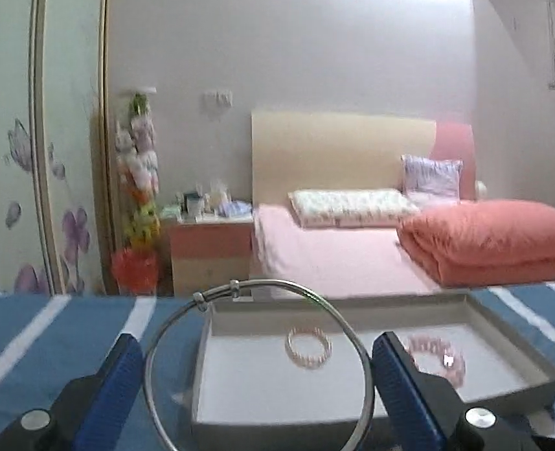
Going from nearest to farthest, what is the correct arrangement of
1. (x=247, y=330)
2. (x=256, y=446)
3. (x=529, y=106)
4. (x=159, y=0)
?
1. (x=256, y=446)
2. (x=247, y=330)
3. (x=159, y=0)
4. (x=529, y=106)

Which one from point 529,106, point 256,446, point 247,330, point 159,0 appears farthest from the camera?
point 529,106

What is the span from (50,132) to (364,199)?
1.598 meters

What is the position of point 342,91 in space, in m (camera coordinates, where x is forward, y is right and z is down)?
(2.302, 0.396, -0.814)

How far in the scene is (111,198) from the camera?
227.2 centimetres

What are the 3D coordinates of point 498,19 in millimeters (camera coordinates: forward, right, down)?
(2285, 1621, -1506)

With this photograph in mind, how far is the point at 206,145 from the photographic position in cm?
228.3

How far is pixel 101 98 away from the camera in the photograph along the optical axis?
81.62 inches

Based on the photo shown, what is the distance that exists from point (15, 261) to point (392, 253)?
4.859 ft

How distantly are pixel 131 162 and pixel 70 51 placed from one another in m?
0.706

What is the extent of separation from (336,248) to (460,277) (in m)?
0.563

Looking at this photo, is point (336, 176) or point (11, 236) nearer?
point (11, 236)

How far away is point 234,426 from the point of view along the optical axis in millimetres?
243

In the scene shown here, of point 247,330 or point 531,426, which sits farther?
point 247,330

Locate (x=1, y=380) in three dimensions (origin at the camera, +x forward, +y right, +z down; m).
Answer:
(0.302, -0.272, 0.151)

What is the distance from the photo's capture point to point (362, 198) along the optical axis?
85.19 inches

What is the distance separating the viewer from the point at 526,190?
259.4 cm

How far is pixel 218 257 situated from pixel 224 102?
90.1 cm

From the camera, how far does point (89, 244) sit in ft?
6.381

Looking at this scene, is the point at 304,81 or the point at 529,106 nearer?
the point at 304,81

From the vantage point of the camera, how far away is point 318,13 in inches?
85.52

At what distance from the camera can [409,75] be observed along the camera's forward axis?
7.610ft

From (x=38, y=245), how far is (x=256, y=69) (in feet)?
5.048
